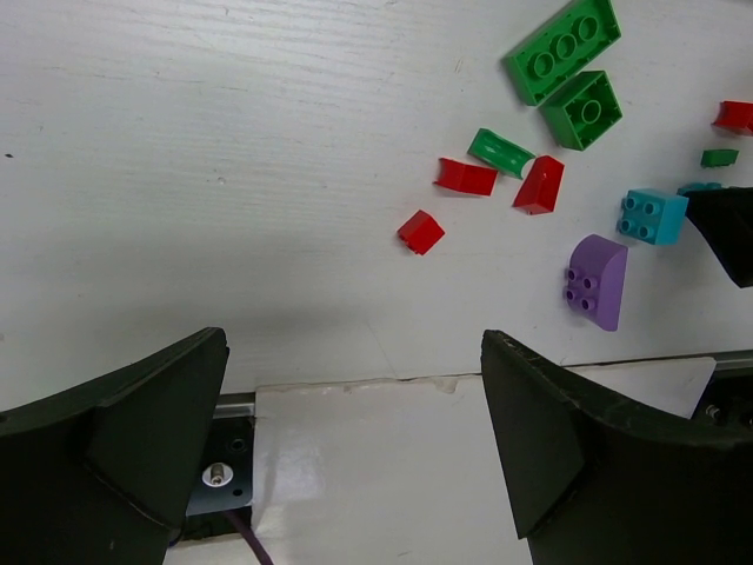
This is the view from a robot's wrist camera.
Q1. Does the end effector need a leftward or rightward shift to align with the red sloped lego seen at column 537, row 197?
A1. right

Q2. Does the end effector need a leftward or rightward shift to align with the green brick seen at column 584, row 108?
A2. right

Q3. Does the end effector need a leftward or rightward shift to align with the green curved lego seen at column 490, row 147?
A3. right

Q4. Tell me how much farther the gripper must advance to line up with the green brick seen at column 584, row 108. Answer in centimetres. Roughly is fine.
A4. 17 centimetres

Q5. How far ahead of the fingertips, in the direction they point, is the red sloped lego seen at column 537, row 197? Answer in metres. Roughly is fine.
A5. 0.14 metres

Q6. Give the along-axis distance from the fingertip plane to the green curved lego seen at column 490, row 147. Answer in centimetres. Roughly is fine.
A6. 15 centimetres

